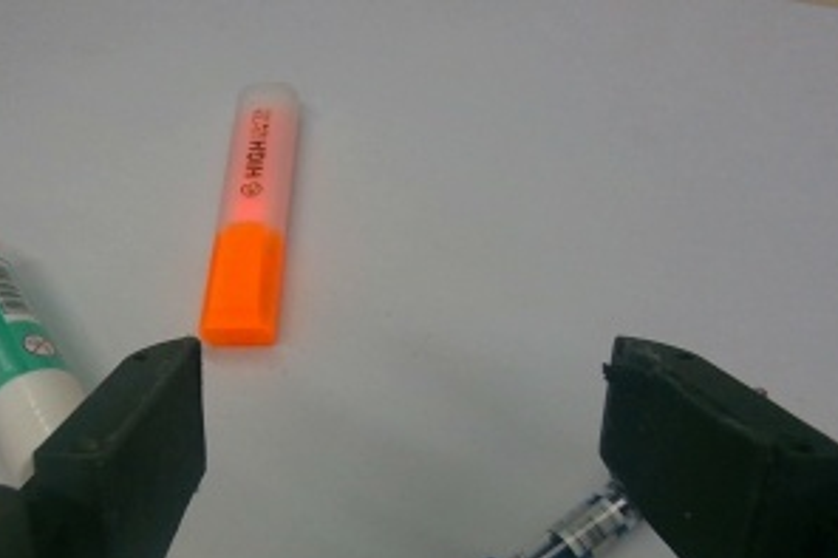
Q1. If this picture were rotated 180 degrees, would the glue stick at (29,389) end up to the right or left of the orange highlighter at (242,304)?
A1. right

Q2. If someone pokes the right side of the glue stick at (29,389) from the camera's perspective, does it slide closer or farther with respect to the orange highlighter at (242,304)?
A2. farther

